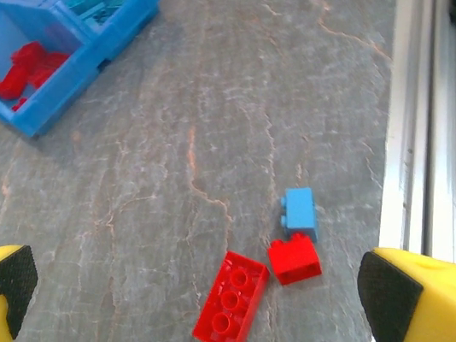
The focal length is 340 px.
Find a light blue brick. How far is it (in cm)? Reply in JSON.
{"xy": [300, 212], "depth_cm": 24.7}
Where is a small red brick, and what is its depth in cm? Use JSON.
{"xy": [294, 258], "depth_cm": 23.1}
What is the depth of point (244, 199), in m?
0.30
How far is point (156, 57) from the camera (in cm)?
48.3
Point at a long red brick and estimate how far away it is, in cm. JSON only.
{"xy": [231, 308], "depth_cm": 23.5}
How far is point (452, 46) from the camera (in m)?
0.32
